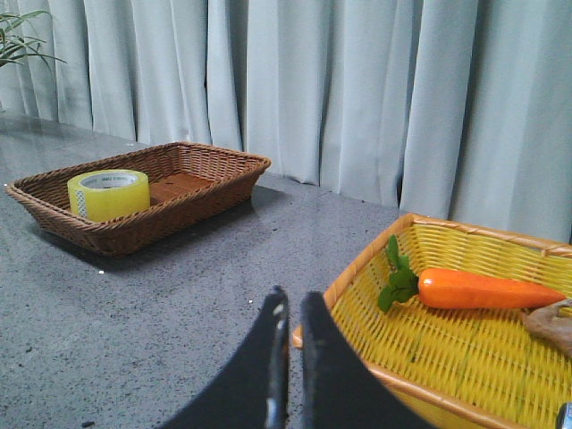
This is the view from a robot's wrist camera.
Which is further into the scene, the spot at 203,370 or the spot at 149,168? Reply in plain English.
Between the spot at 203,370 and the spot at 149,168, the object deeper in the scene is the spot at 149,168.
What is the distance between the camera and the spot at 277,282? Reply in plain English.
The estimated depth of the spot at 277,282 from the camera is 0.512 m.
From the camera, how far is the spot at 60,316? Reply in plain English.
The spot at 60,316 is at a depth of 0.449 m.
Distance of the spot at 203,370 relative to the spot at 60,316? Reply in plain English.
The 3D distance between the spot at 60,316 and the spot at 203,370 comes to 0.175 m.
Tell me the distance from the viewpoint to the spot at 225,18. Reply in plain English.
The distance from the camera to the spot at 225,18 is 0.814 m.
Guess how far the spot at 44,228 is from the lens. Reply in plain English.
The spot at 44,228 sits 0.614 m from the camera.
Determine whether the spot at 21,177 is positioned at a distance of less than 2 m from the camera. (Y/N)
Y
